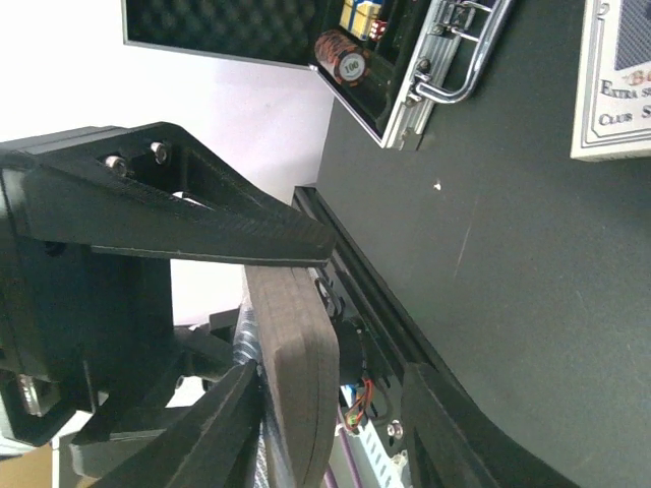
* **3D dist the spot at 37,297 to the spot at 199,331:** 0.08 m
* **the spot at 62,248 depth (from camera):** 0.11 m
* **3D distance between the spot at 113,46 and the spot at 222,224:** 0.47 m
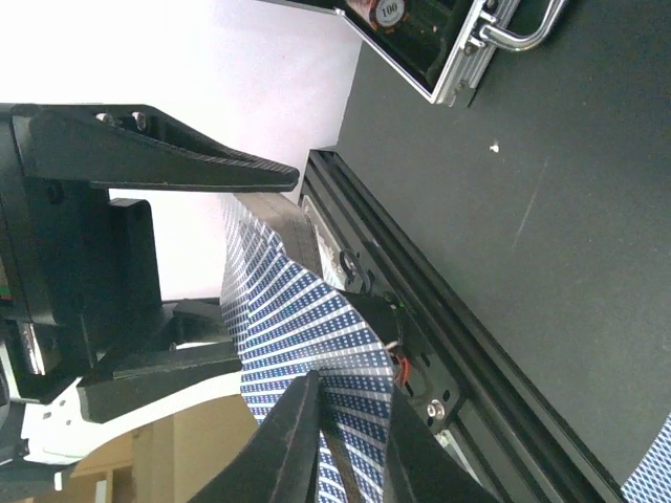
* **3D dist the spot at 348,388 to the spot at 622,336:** 0.19 m
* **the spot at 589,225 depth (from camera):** 0.22 m
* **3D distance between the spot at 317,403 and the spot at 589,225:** 0.21 m
